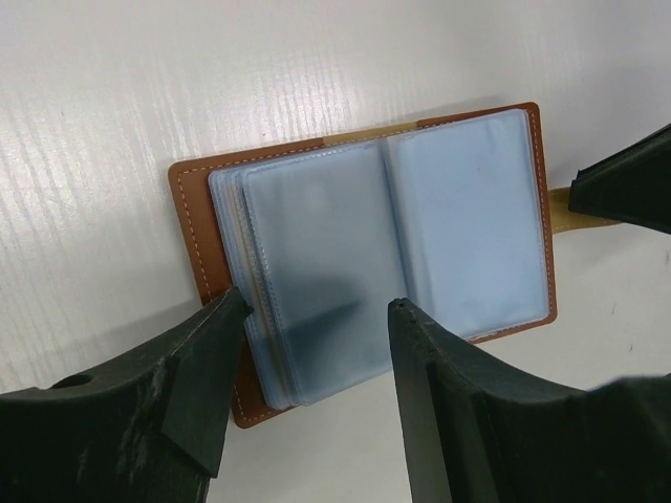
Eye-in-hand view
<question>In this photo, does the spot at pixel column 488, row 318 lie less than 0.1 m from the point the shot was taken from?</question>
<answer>No</answer>
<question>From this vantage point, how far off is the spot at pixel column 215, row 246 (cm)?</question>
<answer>14.5 cm</answer>
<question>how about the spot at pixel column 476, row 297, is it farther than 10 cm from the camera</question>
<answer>Yes</answer>
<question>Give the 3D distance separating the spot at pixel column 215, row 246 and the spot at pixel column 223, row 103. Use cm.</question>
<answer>5.2 cm</answer>
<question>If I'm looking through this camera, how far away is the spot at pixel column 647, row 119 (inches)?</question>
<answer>9.8 in</answer>
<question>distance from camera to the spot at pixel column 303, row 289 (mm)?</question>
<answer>153 mm</answer>
